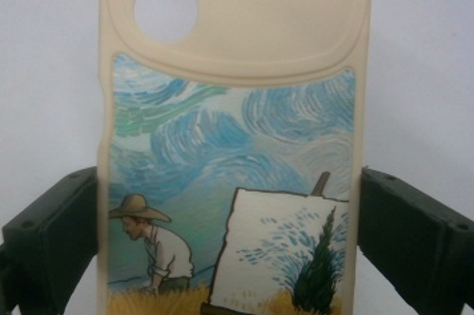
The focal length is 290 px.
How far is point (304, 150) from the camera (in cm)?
7.4
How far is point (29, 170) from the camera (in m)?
0.154
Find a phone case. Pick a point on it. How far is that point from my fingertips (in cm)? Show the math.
Where the fingertips would meet: at (223, 176), depth ≈ 11.2 cm
Phone case: at (229, 166), depth ≈ 7.3 cm
Ahead = object depth - fingertip depth = 7.3 - 11.2 = -3.9 cm
Right of the fingertips ≈ -0.2 cm
Down from the fingertips ≈ -0.5 cm
Total distance = sqrt(ahead^2 + right^2 + down^2) = sqrt((-3.9)^2 + (-0.2)^2 + (-0.5)^2) = 3.9 cm
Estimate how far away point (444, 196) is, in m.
0.142
